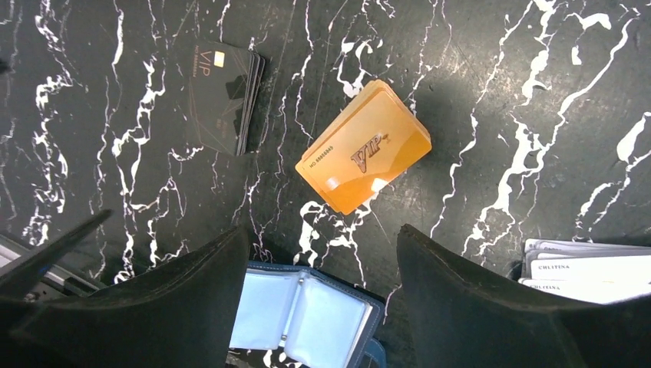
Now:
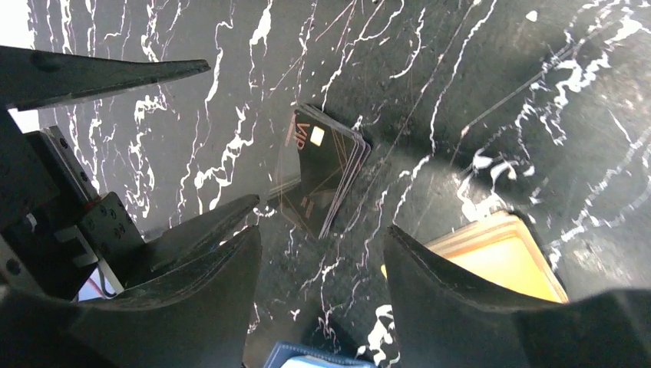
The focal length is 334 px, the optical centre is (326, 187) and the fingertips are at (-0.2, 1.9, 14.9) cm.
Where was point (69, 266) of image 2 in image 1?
out of view
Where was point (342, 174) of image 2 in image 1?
[246, 87]
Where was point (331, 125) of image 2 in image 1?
[229, 48]
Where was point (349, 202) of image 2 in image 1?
[257, 117]
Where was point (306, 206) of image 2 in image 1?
[221, 127]
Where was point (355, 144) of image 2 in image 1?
[251, 57]
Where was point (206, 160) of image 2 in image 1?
[121, 124]
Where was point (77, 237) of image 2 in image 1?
out of view
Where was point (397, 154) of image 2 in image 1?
[286, 61]
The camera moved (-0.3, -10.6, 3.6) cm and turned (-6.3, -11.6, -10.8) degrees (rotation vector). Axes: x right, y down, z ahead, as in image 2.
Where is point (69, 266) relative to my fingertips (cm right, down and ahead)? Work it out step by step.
Same point in image 1: out of view, so can't triangulate
Depth by eye: about 15.9 cm
Right of the camera: about -12.4 cm
Down from the camera: about 3.8 cm
Offset = (right, down, depth) - fingertips = (-12.4, 3.8, 15.9) - (-0.2, 1.9, 14.9) = (-12.2, 1.9, 1.0) cm
Between the fingers? no
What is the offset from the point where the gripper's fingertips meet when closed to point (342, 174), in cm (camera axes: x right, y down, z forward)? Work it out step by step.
Same point in image 1: (246, 87)
Lens distortion: small
Corrected for the turn = (246, 87) rotated by (6.3, 11.6, 10.8) degrees = (337, 41)
Shift in y = 41 - 174 = -133 px
Pixels from centre = 41 - 187 = -146 px
Depth = (focal length * move down - pixels from centre * move ahead) / shift = (334 * (-10.6) - (-146) * 3.6) / (-133) = (-3540.4 - (-525.6)) / (-133) = -3014.8 / (-133) = 22.7 cm
Right of the camera = (x - centre x) * depth / focal length = (342 - 326) * 22.7 / 334 = 1.1 cm
Down from the camera = (y - centre y) * depth / focal length = (174 - 187) * 22.7 / 334 = -0.9 cm
Offset = (right, down, depth) - fingertips = (1.1, -0.9, 22.7) - (-0.2, 1.9, 14.9) = (1.3, -2.8, 7.8) cm
Between the fingers? no
